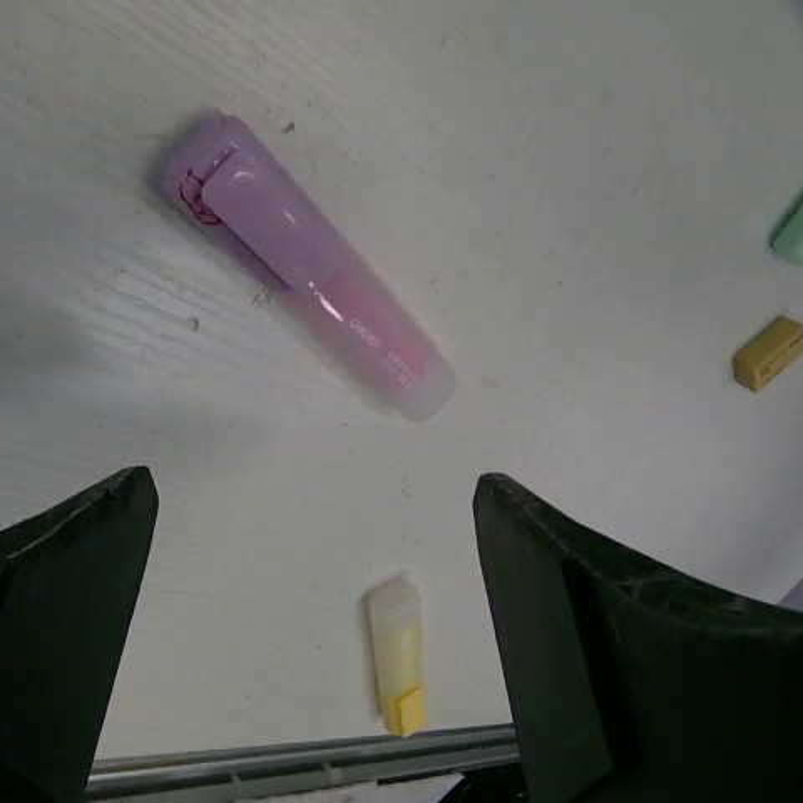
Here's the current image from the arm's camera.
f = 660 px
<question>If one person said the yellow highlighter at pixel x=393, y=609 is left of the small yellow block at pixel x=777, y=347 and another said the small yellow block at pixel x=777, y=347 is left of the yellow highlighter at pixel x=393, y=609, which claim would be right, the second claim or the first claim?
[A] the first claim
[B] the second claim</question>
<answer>[A] the first claim</answer>
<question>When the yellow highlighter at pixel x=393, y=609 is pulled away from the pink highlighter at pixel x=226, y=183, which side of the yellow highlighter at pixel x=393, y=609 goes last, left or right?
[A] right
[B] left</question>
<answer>[B] left</answer>
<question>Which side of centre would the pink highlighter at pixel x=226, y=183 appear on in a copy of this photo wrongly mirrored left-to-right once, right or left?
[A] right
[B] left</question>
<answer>[A] right</answer>
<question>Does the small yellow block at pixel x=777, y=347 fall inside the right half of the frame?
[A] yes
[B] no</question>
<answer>[A] yes</answer>
